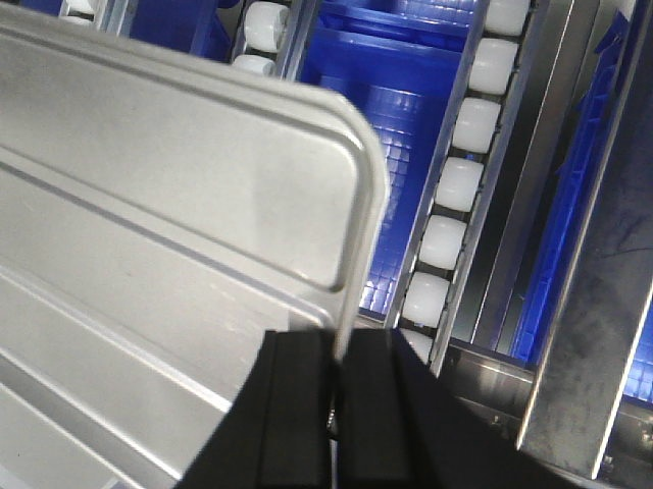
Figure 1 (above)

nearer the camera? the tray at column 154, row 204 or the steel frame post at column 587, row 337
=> the tray
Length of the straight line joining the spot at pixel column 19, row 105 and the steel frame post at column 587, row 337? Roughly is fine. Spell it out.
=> twenty-five centimetres
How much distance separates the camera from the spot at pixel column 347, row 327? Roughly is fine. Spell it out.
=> twelve centimetres
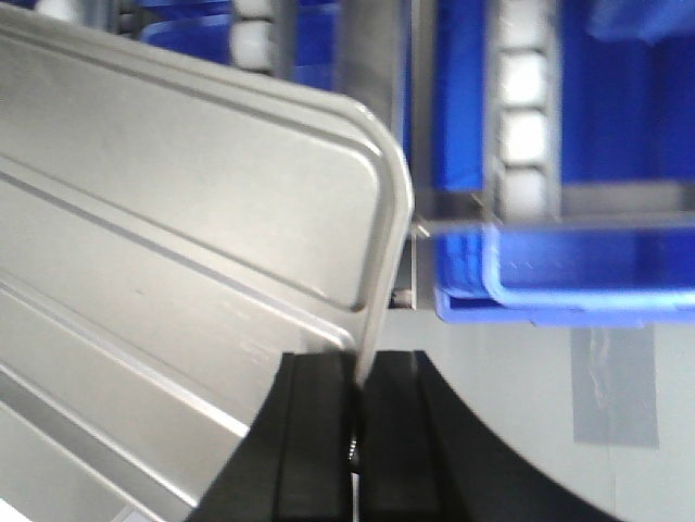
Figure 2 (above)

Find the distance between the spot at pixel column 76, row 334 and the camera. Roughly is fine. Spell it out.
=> nineteen centimetres
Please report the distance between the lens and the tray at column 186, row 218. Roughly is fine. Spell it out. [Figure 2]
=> sixteen centimetres
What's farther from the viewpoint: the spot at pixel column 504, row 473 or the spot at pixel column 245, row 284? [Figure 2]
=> the spot at pixel column 245, row 284
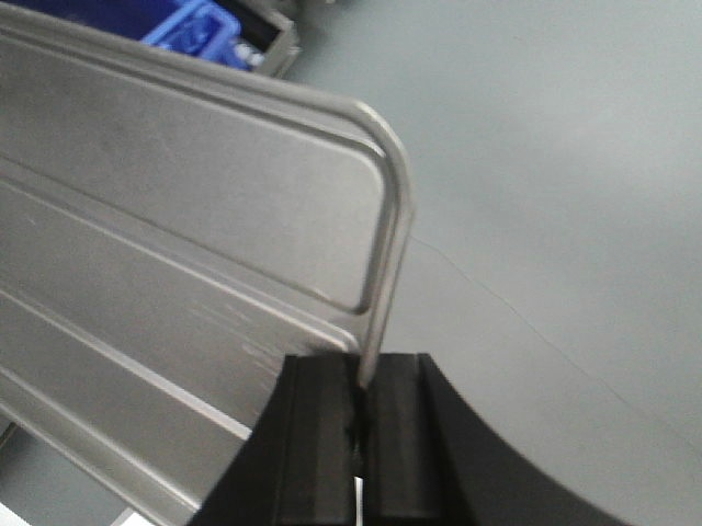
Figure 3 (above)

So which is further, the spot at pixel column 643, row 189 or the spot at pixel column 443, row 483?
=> the spot at pixel column 643, row 189
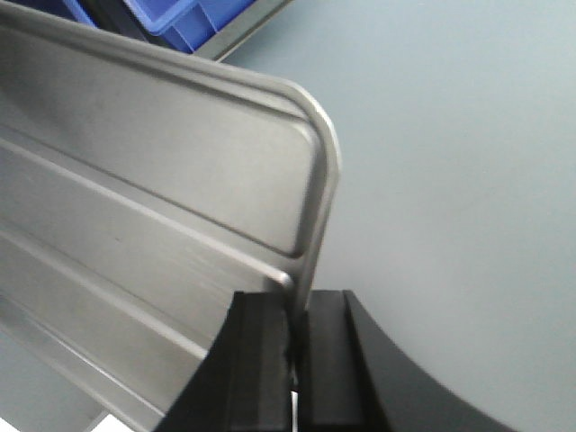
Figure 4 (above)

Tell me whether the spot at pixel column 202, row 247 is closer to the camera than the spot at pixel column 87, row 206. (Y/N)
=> Y
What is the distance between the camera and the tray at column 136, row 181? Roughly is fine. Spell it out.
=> thirteen centimetres
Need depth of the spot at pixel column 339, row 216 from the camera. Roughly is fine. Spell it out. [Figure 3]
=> eleven centimetres
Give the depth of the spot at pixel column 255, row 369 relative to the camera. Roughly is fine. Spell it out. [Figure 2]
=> fifteen centimetres
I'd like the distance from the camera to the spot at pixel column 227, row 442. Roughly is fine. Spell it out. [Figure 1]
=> eight centimetres
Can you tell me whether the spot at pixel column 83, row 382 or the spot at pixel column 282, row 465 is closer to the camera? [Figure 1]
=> the spot at pixel column 282, row 465
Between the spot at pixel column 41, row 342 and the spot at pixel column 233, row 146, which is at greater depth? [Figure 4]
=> the spot at pixel column 41, row 342
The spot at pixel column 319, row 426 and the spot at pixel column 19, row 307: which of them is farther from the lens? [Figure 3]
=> the spot at pixel column 19, row 307
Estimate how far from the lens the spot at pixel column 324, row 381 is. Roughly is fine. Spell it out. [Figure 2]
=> ten centimetres
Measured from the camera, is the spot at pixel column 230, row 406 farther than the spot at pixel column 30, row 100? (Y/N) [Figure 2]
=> N
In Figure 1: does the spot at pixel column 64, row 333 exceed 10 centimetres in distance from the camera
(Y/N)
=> Y
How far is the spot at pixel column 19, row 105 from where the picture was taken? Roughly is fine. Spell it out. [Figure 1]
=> sixteen centimetres
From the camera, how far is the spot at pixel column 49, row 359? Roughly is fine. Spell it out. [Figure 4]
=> twenty centimetres
